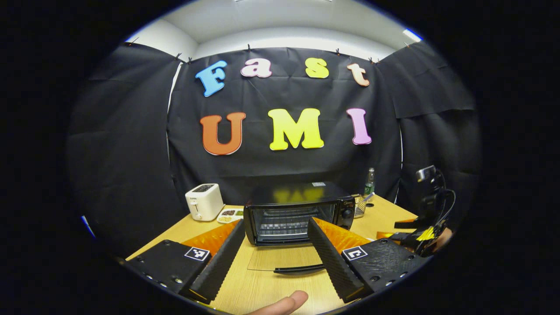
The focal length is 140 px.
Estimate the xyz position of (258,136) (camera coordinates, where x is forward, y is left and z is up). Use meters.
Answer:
(0.782, 0.110, 0.153)

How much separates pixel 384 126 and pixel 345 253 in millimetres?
1076

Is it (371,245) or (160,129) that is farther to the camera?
(160,129)

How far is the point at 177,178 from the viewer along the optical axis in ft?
2.458

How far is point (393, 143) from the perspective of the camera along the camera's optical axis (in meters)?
0.767

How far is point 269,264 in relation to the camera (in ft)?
0.948

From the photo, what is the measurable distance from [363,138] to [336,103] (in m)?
0.320

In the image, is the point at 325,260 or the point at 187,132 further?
the point at 187,132

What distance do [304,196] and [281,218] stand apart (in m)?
0.177

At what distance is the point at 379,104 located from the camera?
2.520 ft

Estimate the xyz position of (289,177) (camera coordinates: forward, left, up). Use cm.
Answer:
(78.6, -6.5, -11.0)

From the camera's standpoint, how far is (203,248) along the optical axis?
72mm

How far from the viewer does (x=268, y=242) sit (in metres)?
0.365

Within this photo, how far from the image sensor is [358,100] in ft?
2.618

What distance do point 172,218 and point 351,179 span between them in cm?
123.4

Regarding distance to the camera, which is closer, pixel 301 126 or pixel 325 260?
pixel 325 260

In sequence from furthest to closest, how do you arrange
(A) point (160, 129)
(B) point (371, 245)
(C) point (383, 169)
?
(C) point (383, 169) → (A) point (160, 129) → (B) point (371, 245)

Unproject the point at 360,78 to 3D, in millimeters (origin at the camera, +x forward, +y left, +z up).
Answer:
(785, -660, 741)

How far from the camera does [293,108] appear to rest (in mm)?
786

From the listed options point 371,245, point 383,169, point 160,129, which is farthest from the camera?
point 383,169

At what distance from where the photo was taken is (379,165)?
0.791 meters

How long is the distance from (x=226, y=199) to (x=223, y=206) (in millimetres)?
102

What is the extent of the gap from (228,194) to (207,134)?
437mm
